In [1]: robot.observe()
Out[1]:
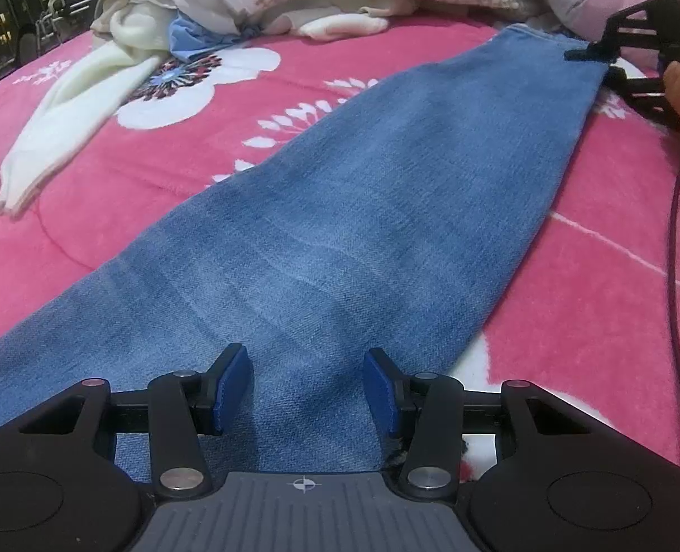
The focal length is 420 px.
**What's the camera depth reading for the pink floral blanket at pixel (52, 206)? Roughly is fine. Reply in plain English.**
Its depth is about 26 centimeters.

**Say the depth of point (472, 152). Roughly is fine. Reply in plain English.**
Approximately 23 centimeters.

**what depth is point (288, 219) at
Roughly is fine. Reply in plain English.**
Looks like 20 centimeters.

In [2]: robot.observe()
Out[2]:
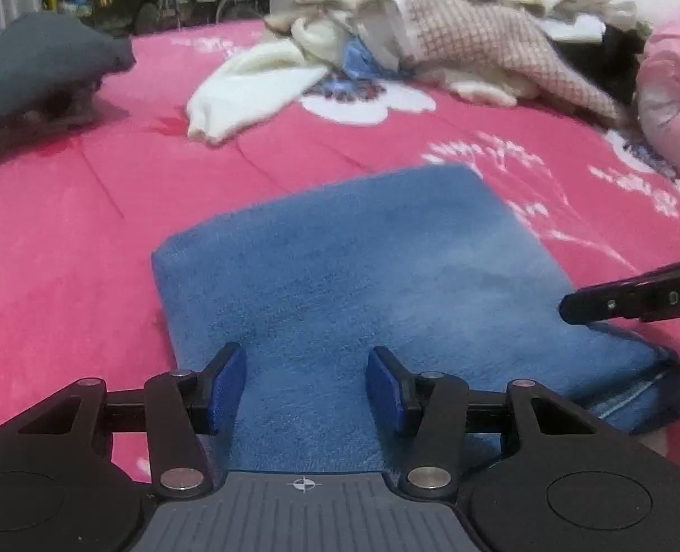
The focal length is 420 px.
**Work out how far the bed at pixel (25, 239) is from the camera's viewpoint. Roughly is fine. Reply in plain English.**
Roughly 25 centimeters from the viewpoint.

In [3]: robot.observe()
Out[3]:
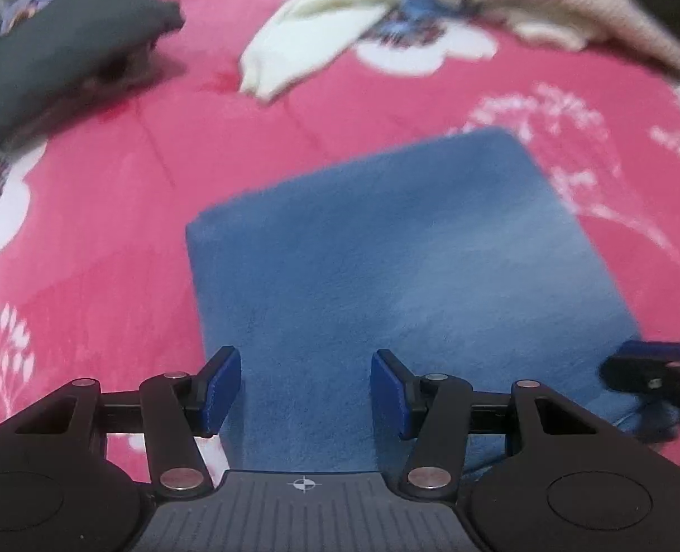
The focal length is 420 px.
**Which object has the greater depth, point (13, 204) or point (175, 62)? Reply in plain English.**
point (175, 62)

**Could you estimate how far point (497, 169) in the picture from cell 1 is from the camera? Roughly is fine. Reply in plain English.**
Looks like 22 centimeters.

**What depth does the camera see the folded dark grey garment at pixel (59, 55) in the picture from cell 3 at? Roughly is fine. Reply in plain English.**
Depth: 34 centimeters.

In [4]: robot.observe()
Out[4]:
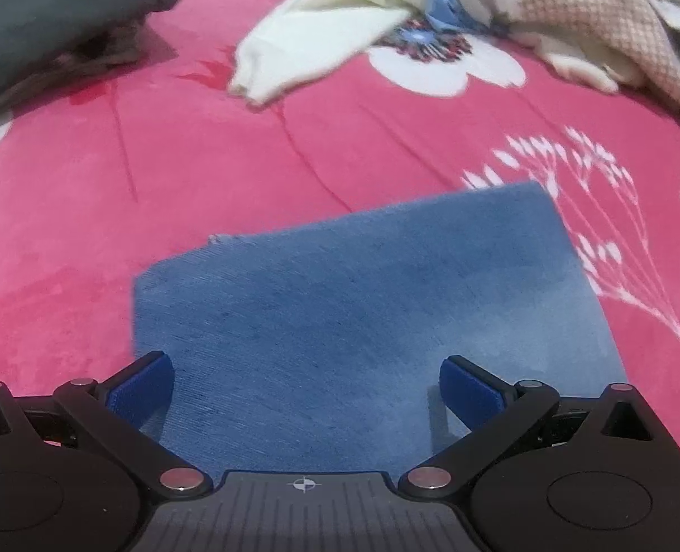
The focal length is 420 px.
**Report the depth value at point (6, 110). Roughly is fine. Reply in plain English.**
The camera is 32 centimeters from point (6, 110).

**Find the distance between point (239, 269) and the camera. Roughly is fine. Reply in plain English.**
Somewhere near 18 centimeters.

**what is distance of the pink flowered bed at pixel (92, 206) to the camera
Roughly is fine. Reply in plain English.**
Close to 25 centimeters.

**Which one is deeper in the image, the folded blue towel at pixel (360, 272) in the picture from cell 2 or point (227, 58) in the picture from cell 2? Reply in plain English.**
Point (227, 58) in the picture from cell 2 is farther.

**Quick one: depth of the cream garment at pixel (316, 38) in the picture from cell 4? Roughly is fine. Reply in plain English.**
Somewhere near 38 centimeters.

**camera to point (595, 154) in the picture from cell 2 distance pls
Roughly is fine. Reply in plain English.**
45 centimeters, roughly.

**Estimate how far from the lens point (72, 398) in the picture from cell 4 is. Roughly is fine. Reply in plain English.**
That's 8 centimeters.

